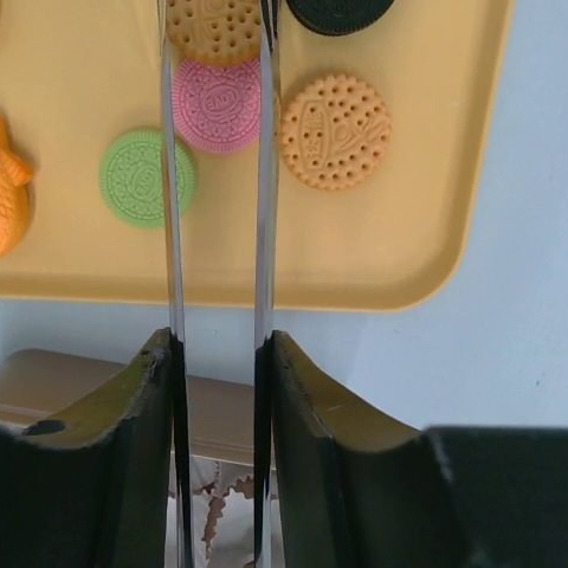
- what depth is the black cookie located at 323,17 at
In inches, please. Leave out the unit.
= 7.1
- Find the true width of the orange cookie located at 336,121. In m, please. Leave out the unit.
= 0.046
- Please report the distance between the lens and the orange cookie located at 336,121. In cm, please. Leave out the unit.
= 19.4
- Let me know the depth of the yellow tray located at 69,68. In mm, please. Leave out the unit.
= 198
